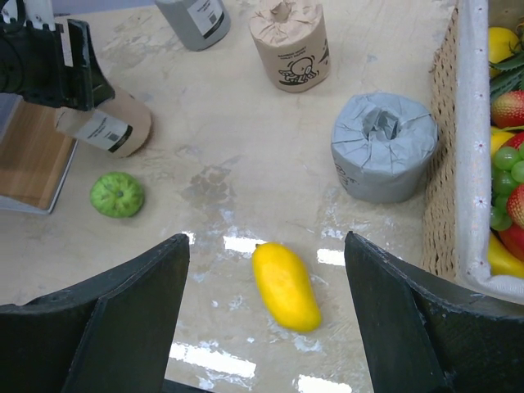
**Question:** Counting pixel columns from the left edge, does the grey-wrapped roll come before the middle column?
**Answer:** no

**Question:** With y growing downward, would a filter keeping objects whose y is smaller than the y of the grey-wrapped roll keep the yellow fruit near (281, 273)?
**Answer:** no

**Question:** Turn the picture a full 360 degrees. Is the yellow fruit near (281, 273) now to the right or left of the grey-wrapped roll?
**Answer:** left

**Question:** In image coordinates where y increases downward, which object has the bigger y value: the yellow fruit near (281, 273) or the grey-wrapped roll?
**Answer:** the yellow fruit

